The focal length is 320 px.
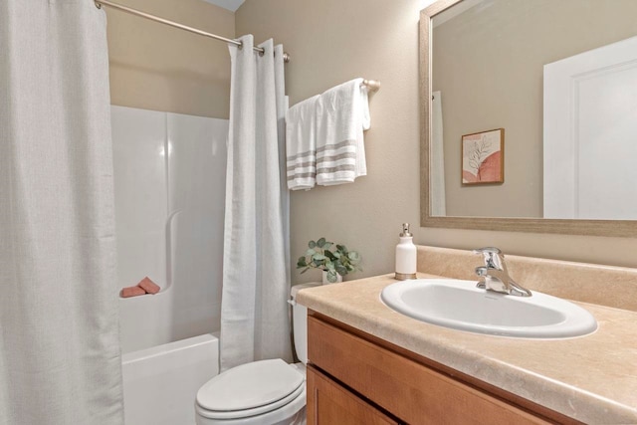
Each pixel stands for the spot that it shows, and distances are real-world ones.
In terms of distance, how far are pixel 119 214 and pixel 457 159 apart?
1882mm

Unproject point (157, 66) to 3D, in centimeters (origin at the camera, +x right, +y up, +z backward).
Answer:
(-108, 98, -217)

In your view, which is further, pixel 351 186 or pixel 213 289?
pixel 213 289

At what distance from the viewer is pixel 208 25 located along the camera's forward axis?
2.40 metres

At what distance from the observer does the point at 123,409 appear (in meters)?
1.32

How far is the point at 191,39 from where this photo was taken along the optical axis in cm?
229

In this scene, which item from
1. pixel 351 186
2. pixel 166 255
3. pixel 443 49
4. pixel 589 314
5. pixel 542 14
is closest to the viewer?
pixel 589 314

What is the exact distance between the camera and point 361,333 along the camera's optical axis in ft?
2.43

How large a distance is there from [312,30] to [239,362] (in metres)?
1.79

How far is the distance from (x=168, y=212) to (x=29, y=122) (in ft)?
3.25

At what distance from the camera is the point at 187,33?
7.45 ft

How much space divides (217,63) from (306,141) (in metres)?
1.33

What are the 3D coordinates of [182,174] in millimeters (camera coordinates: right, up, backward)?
(-909, 253, -2170)

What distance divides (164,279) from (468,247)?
6.04 ft

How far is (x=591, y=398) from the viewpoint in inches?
15.7

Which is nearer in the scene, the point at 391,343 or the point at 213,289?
the point at 391,343

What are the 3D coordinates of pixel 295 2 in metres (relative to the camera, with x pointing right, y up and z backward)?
(-0.13, 1.20, -1.86)

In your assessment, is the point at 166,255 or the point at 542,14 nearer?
the point at 542,14

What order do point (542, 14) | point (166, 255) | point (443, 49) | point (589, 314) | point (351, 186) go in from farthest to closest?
point (166, 255), point (351, 186), point (443, 49), point (542, 14), point (589, 314)

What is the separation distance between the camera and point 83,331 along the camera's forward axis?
1.27 m

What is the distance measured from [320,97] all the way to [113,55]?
4.79 feet

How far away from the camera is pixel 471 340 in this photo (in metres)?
0.56

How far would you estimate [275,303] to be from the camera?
174 cm
